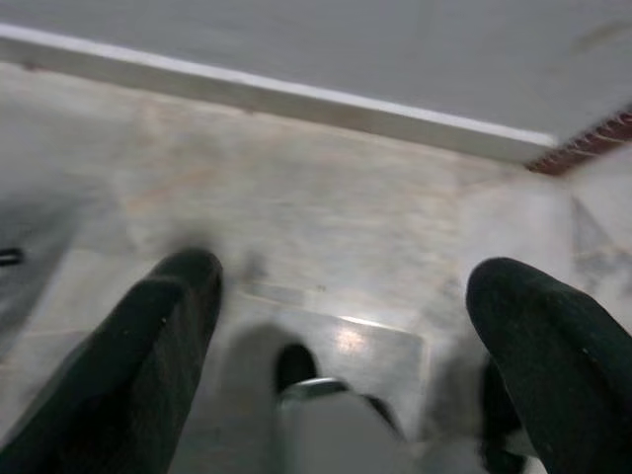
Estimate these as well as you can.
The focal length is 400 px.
**Question:** Distance from camera to the marble floor at (336, 207): does it exceed 10 inches? True or false?
**Answer:** true

**Question:** Taking depth into account, what's the distance between the marble floor at (336, 207) and the point at (264, 141)? Tell me briefly.
**Answer:** About 6.7 inches, straight-line.

**Question:** What's nearer the camera in this picture, the point at (277, 147) or the point at (144, 322)? Answer in a sentence.
**Answer:** That would be the point at (144, 322).

